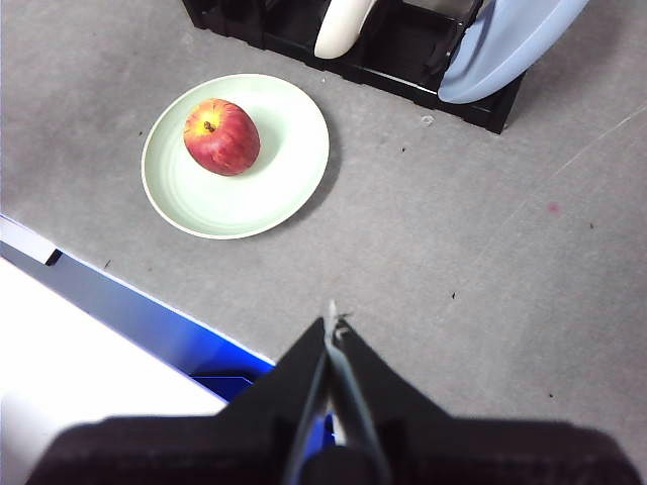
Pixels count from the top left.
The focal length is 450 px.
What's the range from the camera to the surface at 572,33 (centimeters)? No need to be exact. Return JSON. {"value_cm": 52}
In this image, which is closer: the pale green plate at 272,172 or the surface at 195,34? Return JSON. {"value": "pale green plate at 272,172"}
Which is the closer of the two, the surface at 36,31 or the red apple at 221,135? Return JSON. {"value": "red apple at 221,135"}
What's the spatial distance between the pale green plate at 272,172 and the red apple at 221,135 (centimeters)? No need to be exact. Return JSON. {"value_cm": 7}
